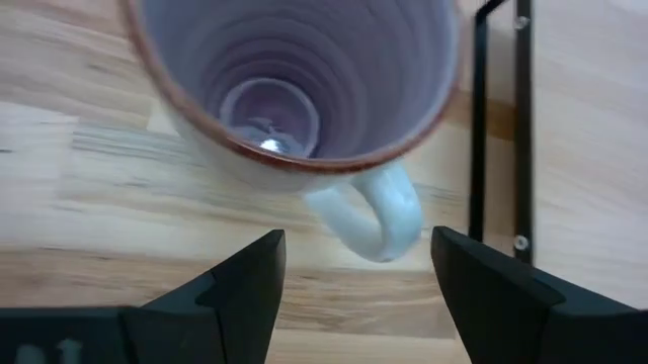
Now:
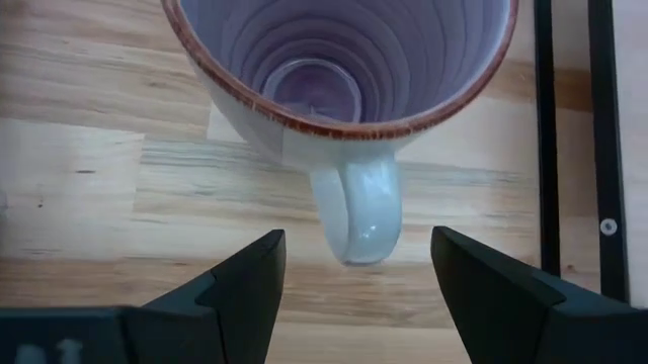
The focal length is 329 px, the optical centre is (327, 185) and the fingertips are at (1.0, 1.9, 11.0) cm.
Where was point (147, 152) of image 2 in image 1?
[78, 136]
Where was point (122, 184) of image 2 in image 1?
[44, 168]
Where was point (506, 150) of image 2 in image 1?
[442, 168]
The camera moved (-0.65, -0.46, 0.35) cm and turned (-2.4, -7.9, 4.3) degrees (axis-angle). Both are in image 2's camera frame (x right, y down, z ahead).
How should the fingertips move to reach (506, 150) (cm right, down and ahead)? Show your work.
Match in image 1: (442, 168)
Lens distortion: small, but there's too little parallax to triangulate reliably
Depth by eye ≈ 19.1 cm
Right of the camera = (x - centre x) · depth / focal length = (506 - 327) · 19.1 / 329 = 10.4 cm
Down from the camera = (y - centre y) · depth / focal length = (150 - 185) · 19.1 / 329 = -2.0 cm
Offset = (right, down, depth) - fingertips = (10.4, -2.0, 19.1) - (1.0, 1.9, 11.0) = (9.4, -3.9, 8.1) cm
Between the fingers? no
